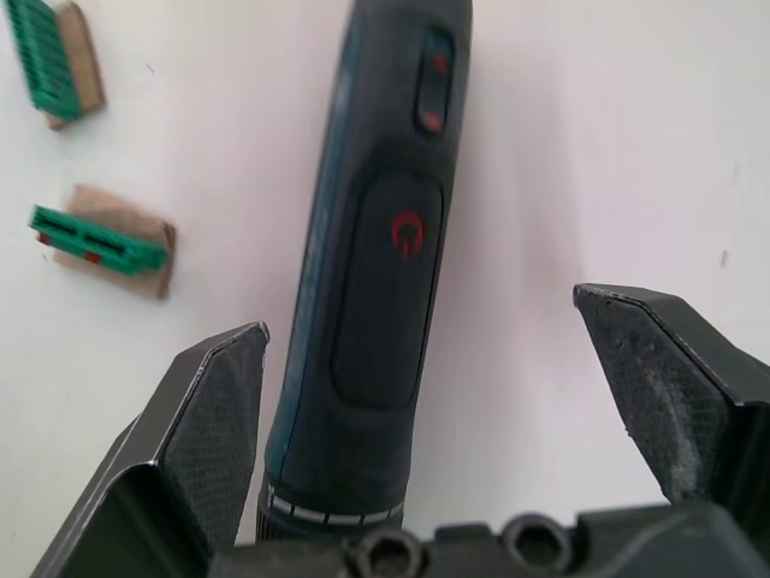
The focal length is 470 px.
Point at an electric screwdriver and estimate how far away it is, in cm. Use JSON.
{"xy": [338, 456], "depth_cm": 10.5}
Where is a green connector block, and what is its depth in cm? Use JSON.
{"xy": [67, 234], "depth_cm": 14.4}
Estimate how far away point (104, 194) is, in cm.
15.7
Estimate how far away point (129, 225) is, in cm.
15.3
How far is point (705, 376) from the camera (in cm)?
6.5
